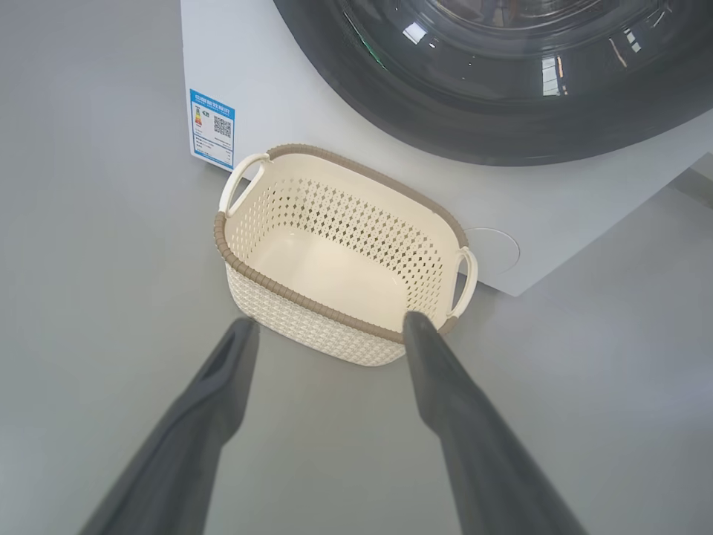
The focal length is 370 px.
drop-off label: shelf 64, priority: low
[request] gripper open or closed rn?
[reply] The gripper is open.
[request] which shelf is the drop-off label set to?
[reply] Shelf 64
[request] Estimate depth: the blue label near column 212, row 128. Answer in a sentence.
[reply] It's about 481 millimeters away.
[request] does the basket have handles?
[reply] Yes, one at each end
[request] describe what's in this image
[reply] A cream woven-look plastic basket with a brown rim sits on a grey floor against a white front-loading washing machine, with two dark gripper fingers in the foreground.
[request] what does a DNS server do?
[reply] Translates domain names into IP addresses
